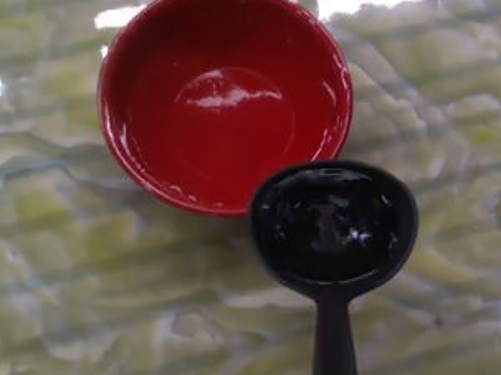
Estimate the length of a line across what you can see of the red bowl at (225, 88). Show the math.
True size ≈ 16.2 cm
Edges: (117, 160), (325, 28)
Size in pixels = √((325 − 117)² + (160 − 28)²) = 246 px
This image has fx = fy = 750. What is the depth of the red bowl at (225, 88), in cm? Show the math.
Distance from the camera = focal length × true size ÷ size in pixels = 750 × 16.2 ÷ 246 = 49.4 cm
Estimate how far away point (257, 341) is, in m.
0.504
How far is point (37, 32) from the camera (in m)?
0.532
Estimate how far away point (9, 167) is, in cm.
51.1
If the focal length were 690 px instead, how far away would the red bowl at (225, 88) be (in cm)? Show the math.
Distance from the camera = focal length × true size ÷ size in pixels = 690 × 16.2 ÷ 246 = 45.4 cm
